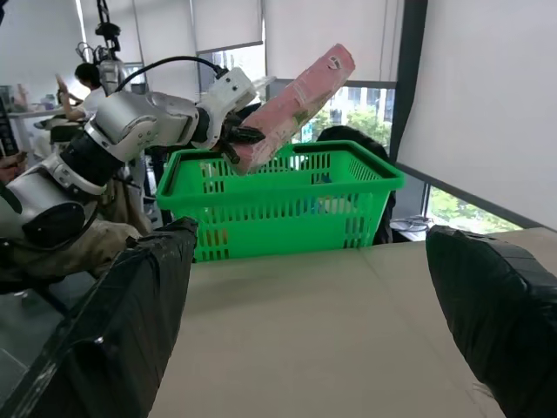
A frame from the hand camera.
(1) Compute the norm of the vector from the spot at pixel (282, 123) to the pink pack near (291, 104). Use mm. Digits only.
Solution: 36
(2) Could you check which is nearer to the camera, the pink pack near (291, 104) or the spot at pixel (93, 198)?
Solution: spot at pixel (93, 198)
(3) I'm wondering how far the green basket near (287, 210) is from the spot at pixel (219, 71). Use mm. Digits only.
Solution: 222
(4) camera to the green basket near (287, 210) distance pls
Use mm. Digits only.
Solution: 536
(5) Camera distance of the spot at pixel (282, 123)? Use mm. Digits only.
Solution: 544
